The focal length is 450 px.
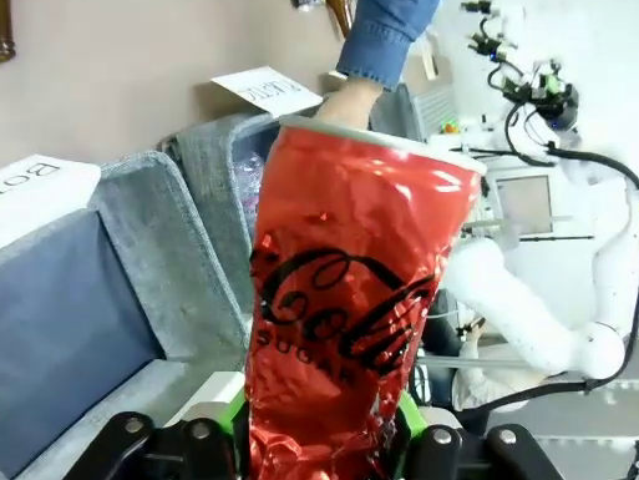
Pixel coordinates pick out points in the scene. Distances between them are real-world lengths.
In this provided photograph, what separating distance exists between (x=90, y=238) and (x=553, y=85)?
0.771 metres

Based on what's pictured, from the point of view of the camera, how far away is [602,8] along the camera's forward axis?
8.308 ft

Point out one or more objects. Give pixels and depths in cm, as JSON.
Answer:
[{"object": "red can", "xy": [351, 338], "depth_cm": 10.4}, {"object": "BOTTLE basket", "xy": [166, 249], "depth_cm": 42.4}]

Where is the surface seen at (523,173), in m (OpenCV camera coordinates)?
(1.274, -0.422, 2.607)

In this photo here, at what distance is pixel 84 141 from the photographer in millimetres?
388

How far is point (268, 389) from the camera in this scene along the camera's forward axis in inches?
4.34

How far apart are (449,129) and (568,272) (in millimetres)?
1891

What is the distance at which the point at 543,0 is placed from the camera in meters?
2.736

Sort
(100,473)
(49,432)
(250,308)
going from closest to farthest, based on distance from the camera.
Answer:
(100,473), (49,432), (250,308)

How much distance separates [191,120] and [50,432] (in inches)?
14.94

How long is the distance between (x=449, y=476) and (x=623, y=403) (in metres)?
4.011

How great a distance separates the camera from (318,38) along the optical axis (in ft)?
2.661

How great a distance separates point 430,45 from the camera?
218.9 centimetres

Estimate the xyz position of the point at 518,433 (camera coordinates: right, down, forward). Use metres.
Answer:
(0.054, 0.051, 0.106)

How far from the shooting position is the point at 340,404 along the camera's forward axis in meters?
0.109

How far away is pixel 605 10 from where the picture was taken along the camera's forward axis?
2.526 meters

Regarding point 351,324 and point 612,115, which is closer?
point 351,324

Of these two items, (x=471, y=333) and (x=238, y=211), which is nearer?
(x=238, y=211)
